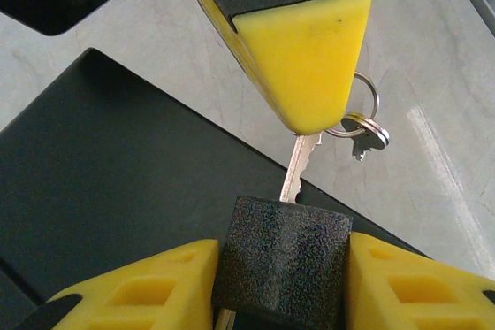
**Question:** End effector frame, image vertical: up or down toward the key at pixel (300, 167)? Tell me briefly.
**Answer:** Should be up.

**Question:** For the fingers to point straight at the padlock at pixel (278, 252), how much horizontal and vertical travel is needed? Answer in a sentence.
**Answer:** Move the gripper 0.1 cm left and 0.8 cm up.

**Question:** How far away from the viewer does the padlock at pixel (278, 252) sit? Answer in a sentence.
**Answer:** The depth is 8.4 cm.

**Question:** Along the approach vector, what's the offset from the TCP to the key at pixel (300, 167)? Tell me briefly.
**Answer:** 1.6 cm forward.

**Question:** Relative to the gripper, how far over to the left or right is the key at pixel (300, 167)? Answer in a sentence.
**Answer:** I'd say 0.6 cm right.

